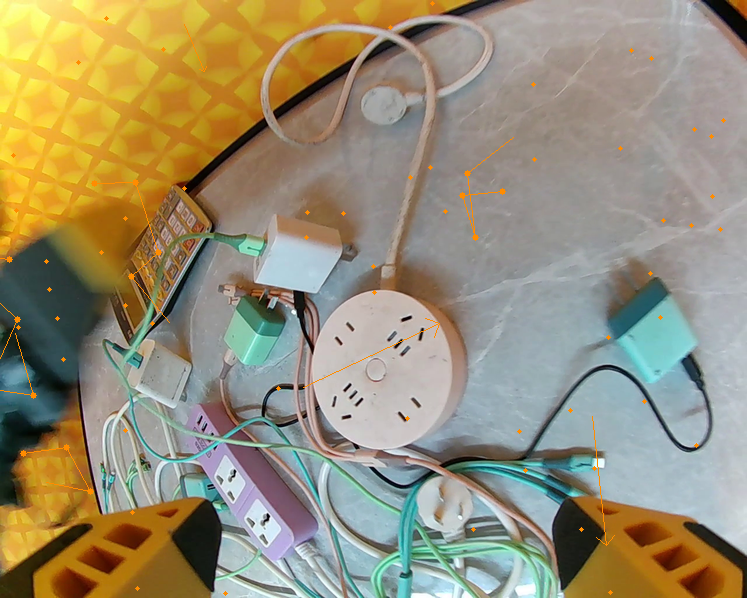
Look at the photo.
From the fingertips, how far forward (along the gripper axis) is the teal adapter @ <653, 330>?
3.4 inches.
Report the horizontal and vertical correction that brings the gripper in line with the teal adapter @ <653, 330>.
5.6 inches to the right, then 0.2 inches up.
